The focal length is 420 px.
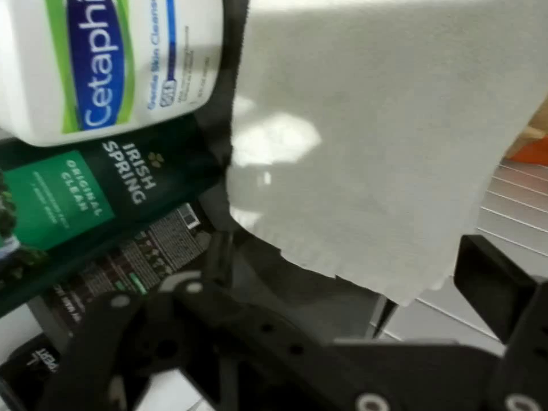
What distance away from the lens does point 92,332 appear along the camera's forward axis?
0.312ft

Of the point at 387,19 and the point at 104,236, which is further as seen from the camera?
the point at 104,236

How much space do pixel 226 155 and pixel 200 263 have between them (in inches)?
3.46

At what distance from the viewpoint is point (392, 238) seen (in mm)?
254

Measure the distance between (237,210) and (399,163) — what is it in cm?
12.4

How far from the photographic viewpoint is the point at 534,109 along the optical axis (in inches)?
7.69

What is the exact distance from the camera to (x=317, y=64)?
0.791 ft

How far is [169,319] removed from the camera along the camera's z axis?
11.0cm

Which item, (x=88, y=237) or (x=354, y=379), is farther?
(x=88, y=237)

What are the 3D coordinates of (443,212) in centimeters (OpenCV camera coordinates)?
(9.3, 0.4, 23.1)

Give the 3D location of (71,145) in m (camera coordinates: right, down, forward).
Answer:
(-0.117, -0.034, 0.240)

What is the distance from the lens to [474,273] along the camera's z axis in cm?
14.9

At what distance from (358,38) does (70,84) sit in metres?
0.150

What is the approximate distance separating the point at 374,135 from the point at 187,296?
16.2 cm

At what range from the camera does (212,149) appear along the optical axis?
0.321 metres

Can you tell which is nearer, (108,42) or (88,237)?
(108,42)

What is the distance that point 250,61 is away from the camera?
0.844ft
